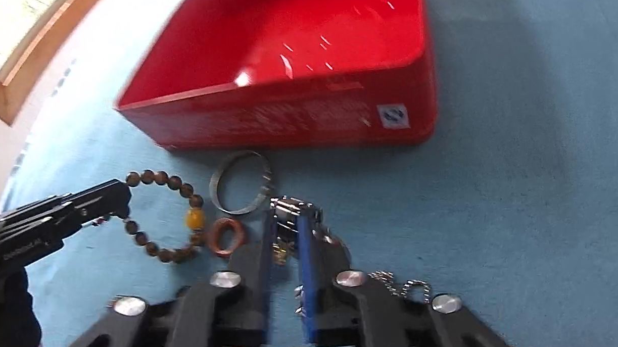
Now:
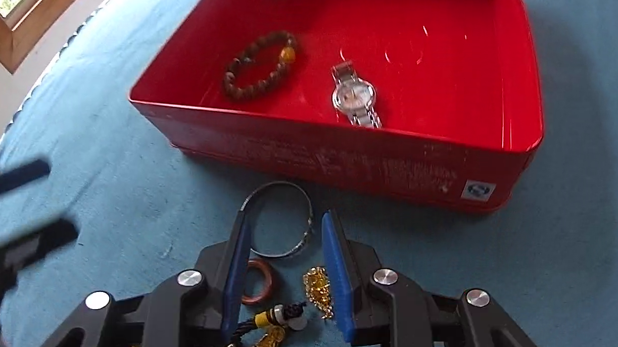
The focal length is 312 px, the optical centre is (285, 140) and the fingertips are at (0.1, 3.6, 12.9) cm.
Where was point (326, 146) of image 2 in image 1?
[257, 104]
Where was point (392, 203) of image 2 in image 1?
[334, 149]
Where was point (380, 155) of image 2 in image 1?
[299, 100]
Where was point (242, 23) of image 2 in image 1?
[205, 38]
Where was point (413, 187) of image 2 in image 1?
[341, 127]
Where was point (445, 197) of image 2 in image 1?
[373, 131]
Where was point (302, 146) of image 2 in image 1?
[244, 110]
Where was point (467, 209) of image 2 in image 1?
[398, 140]
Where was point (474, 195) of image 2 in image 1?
[394, 122]
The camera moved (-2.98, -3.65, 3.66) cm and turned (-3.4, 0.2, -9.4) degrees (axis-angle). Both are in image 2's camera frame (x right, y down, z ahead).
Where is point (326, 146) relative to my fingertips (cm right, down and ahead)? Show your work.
In image 1: (257, 104)
Lens distortion: small
With the camera's turn undone = (257, 104) rotated by (3.4, -0.2, 9.4) degrees = (263, 81)
Disparity in y = 81 - 146 = -65 px
Pixels from centre = 81 - 140 = -59 px
Depth = (focal length * move down - pixels from centre * move ahead) / disparity = (312 * (-3.65) - (-59) * 3.66) / (-65) = (-1138.8 - (-215.94)) / (-65) = -922.86 / (-65) = 14.2 cm
Right of the camera = (x - centre x) * depth / focal length = (326 - 285) * 14.2 / 312 = 1.9 cm
Down from the camera = (y - centre y) * depth / focal length = (146 - 140) * 14.2 / 312 = 0.3 cm
From the fingertips = (right, down, depth) - fingertips = (1.9, 0.3, 14.2) - (0.1, 3.6, 12.9) = (1.8, -3.3, 1.3) cm
Would closing now pinch that exact spot? no
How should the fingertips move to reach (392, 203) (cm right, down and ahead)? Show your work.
In image 1: (334, 149)
Lens distortion: small
With the camera's turn undone = (334, 149) rotated by (3.4, -0.2, 9.4) degrees = (332, 138)
Disparity in y = 138 - 203 = -65 px
Pixels from centre = 138 - 140 = -2 px
Depth = (focal length * move down - pixels from centre * move ahead) / disparity = (312 * (-3.65) - (-2) * 3.66) / (-65) = (-1138.8 - (-7.32)) / (-65) = -1131.48 / (-65) = 17.4 cm
Right of the camera: about 6.3 cm
Down from the camera: about 3.7 cm
From the fingertips = (right, down, depth) - fingertips = (6.3, 3.7, 17.4) - (0.1, 3.6, 12.9) = (6.2, 0.1, 4.5) cm
Would closing now pinch that exact spot? no
